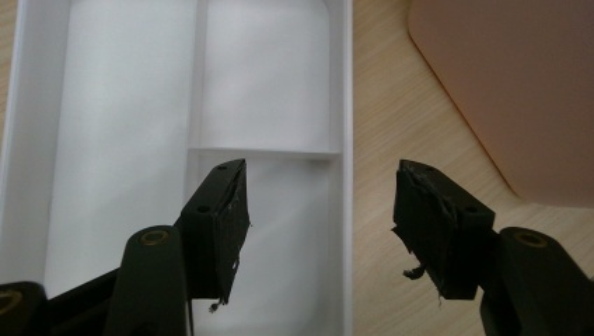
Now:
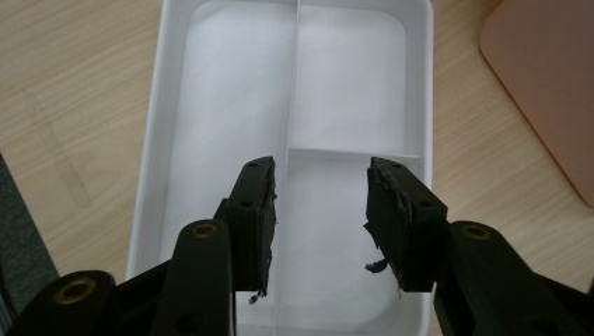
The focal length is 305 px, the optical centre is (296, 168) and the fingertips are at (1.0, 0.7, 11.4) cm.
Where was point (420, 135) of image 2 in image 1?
[341, 128]
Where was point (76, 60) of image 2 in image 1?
out of view
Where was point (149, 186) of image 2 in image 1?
[16, 199]
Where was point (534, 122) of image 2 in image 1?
[464, 110]
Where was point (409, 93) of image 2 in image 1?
[332, 81]
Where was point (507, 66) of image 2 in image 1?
[435, 50]
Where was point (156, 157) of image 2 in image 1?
[25, 163]
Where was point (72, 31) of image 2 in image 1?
out of view
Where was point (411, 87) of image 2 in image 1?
[333, 75]
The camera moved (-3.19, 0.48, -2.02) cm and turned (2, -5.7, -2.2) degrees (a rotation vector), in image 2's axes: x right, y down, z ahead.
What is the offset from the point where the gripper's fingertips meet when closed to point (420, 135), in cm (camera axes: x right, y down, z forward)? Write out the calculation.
Match in image 1: (341, 128)
Lens distortion: small
With the camera's turn undone = (341, 128) rotated by (-2, 5.7, 2.2) degrees = (374, 140)
Disparity in x = 374 − 420 = -46 px
Pixels from centre = 374 − 296 = 78 px
Depth = (focal length × move right − pixels from centre × move ahead) / disparity = (305 × (-3.19) − 78 × (-2.02)) / (-46) = (-972.95 − (-157.56)) / (-46) = -815.39 / (-46) = 17.7 cm
Right of the camera = (x − centre x) × depth / focal length = (420 − 296) × 17.7 / 305 = 7.2 cm
Down from the camera = (y − centre y) × depth / focal length = (135 − 168) × 17.7 / 305 = -1.9 cm
From the fingertips = (right, down, depth) − fingertips = (7.2, -1.9, 17.7) − (1.0, 0.7, 11.4) = (6.2, -2.6, 6.3) cm
Would the fingertips close on that exact spot? no
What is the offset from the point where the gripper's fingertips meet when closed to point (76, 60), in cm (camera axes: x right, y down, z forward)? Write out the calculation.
Match in image 1: out of view, so can't triangulate
Depth ≈ 19.8 cm
Right of the camera ≈ -14.5 cm
Down from the camera ≈ -7.1 cm
From the fingertips = (right, down, depth) − fingertips = (-14.5, -7.1, 19.8) − (1.0, 0.7, 11.4) = (-15.5, -7.8, 8.4) cm
Would the fingertips close on that exact spot? no
